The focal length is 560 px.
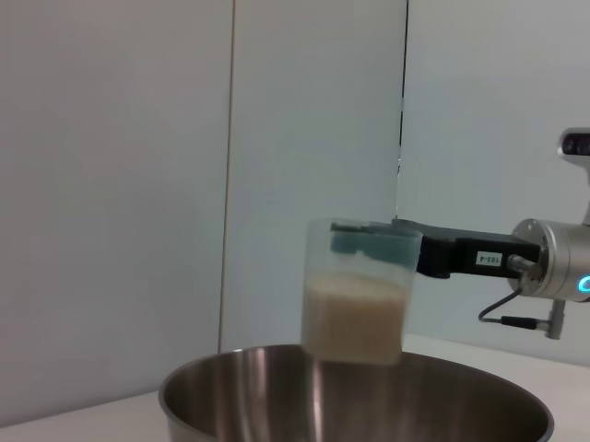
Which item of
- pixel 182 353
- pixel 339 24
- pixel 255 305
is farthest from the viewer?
pixel 339 24

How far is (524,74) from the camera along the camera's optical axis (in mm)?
821

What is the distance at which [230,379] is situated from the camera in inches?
14.96

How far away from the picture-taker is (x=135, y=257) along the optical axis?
22.34 inches

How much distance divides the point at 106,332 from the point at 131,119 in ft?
0.691

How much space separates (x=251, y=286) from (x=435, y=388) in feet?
1.120

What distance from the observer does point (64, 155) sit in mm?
506

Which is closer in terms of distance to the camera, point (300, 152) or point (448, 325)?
point (300, 152)

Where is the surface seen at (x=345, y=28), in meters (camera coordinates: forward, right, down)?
(0.812, 0.081, -0.282)

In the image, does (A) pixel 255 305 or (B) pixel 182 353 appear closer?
(B) pixel 182 353

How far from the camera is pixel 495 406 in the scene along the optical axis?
35.1cm

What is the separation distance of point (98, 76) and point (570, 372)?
667 mm

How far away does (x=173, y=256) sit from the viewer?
0.603 meters

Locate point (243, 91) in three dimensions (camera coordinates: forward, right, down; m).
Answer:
(0.667, -0.053, -0.157)

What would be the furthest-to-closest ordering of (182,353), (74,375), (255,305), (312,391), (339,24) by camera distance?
(339,24), (255,305), (182,353), (74,375), (312,391)

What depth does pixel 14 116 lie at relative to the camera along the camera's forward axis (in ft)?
1.549

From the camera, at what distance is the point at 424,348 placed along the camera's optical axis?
832 mm

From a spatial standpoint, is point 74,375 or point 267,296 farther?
point 267,296

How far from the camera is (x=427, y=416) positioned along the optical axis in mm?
385

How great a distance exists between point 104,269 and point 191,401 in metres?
0.241

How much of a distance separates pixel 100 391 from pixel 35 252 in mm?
154

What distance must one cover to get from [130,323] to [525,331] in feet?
1.824

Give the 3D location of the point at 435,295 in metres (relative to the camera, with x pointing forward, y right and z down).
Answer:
(0.905, 0.236, 0.116)
